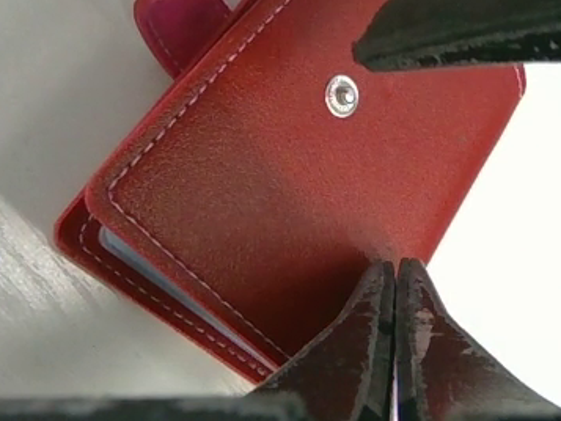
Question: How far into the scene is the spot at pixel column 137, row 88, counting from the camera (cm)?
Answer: 14.5 centimetres

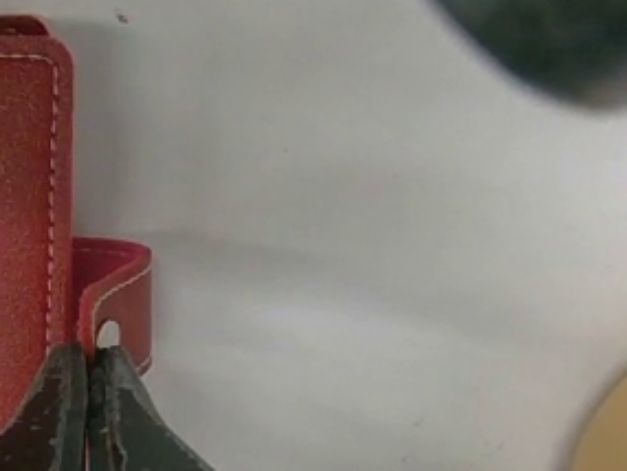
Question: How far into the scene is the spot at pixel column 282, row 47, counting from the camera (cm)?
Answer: 18.0 centimetres

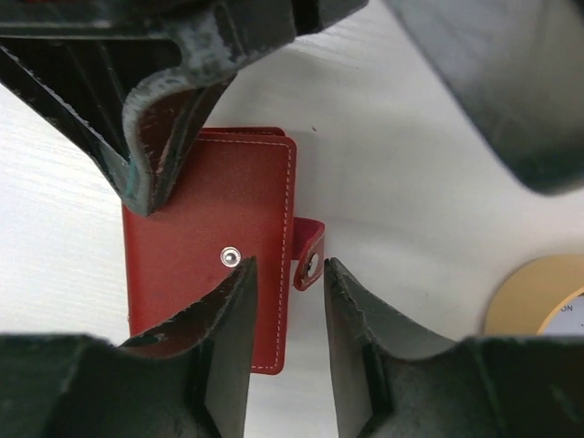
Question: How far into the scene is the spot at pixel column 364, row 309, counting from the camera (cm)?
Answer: 9.3 centimetres

